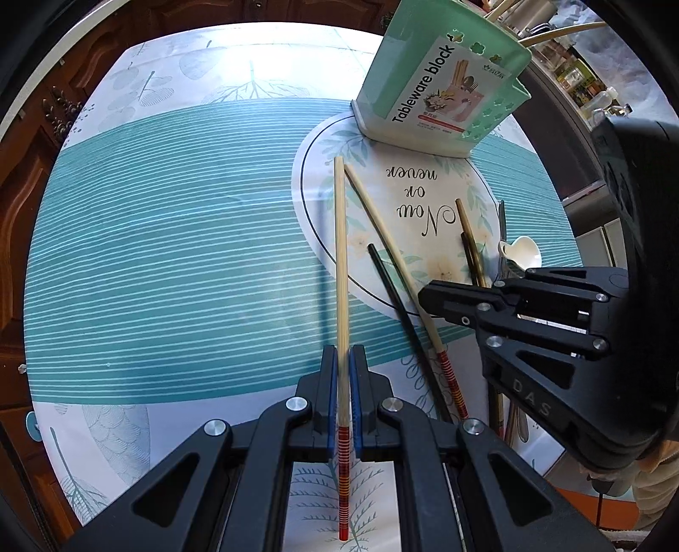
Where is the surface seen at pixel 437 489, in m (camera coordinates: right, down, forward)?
(0.023, 0.046, 0.044)

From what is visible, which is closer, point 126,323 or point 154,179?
point 126,323

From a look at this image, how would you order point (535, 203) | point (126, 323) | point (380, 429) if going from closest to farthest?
1. point (380, 429)
2. point (126, 323)
3. point (535, 203)

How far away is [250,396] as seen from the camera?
13.1cm

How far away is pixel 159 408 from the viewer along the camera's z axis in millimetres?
114

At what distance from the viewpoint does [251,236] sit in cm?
15.2

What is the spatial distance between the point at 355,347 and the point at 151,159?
0.196 metres

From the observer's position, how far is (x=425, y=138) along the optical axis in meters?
0.192

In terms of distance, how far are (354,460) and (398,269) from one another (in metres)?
0.129

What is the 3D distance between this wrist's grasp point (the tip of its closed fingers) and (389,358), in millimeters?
44

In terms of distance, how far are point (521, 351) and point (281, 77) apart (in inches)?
11.34

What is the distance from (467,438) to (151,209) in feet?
0.670

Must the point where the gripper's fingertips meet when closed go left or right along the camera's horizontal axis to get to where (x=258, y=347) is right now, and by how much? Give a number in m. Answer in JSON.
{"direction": "left", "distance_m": 0.044}

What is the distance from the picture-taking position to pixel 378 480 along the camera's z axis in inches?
5.37

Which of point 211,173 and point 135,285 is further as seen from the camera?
point 211,173

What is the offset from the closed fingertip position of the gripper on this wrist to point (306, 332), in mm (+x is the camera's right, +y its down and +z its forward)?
(-18, -9, 17)

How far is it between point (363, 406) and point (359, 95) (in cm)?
24.1

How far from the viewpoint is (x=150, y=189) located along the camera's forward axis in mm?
138

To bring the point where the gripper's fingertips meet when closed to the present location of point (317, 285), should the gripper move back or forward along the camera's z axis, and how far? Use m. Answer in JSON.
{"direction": "forward", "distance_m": 0.025}

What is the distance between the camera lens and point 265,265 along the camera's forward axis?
15.0 centimetres

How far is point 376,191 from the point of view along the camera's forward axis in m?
0.184

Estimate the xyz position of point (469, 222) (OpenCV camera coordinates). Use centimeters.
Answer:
(11.6, -5.7, 20.4)

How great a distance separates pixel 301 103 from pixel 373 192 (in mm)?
111

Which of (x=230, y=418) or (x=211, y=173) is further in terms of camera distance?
(x=211, y=173)

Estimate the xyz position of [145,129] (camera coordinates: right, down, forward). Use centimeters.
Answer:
(-16.2, -13.4, 14.5)

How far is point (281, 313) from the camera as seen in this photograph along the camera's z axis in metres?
0.147

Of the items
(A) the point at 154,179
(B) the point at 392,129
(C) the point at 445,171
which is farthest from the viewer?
(C) the point at 445,171
